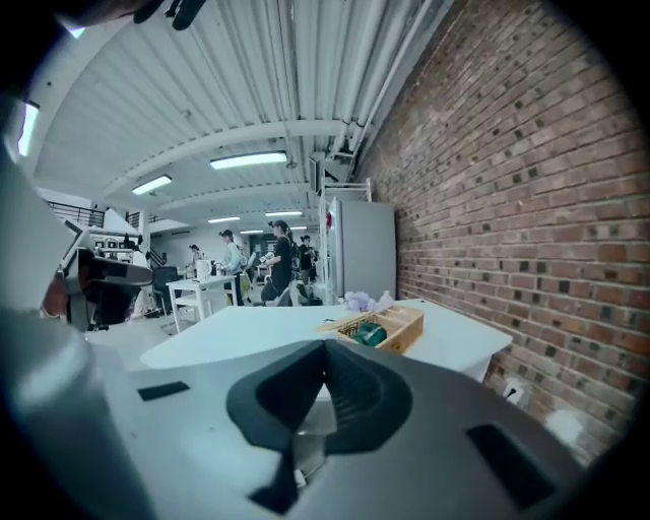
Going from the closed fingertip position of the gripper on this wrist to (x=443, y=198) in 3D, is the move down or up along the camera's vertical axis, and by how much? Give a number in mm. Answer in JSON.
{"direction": "up", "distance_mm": 442}

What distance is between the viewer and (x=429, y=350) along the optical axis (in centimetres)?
37.3

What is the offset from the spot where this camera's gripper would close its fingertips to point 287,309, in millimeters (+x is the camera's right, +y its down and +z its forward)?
(-206, 219, 711)

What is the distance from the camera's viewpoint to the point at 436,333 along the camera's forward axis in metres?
0.454

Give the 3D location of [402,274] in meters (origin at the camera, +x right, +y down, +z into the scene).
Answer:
(0.699, 0.131, 1.317)

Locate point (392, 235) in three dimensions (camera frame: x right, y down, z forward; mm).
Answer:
(592, -227, 1298)

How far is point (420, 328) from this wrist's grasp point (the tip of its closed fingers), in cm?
49.8

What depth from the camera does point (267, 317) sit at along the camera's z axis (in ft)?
2.309

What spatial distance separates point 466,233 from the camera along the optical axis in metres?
0.646

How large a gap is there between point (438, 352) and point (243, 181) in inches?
165.38

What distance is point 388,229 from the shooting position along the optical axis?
1293mm

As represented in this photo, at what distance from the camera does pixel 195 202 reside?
3355 millimetres

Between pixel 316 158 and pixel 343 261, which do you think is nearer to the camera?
pixel 343 261

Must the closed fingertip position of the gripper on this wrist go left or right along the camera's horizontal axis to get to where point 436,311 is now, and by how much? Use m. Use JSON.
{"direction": "right", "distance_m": 0.551}

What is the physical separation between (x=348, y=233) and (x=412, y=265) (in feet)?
1.955

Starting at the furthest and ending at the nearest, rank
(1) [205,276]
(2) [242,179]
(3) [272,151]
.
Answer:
(2) [242,179] → (3) [272,151] → (1) [205,276]

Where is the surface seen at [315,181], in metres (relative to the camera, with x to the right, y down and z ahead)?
(-0.224, -1.620, 2.927)

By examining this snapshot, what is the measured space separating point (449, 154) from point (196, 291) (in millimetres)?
2482

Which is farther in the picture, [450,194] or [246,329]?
[450,194]

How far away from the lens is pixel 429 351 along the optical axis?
369mm

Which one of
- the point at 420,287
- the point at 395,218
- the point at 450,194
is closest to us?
the point at 450,194

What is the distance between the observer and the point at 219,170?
2.507 m

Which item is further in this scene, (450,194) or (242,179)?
(242,179)

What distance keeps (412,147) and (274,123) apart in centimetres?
181.1

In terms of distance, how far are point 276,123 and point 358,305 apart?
2.416m

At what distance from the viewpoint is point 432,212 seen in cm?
90.3

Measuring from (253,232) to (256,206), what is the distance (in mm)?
759
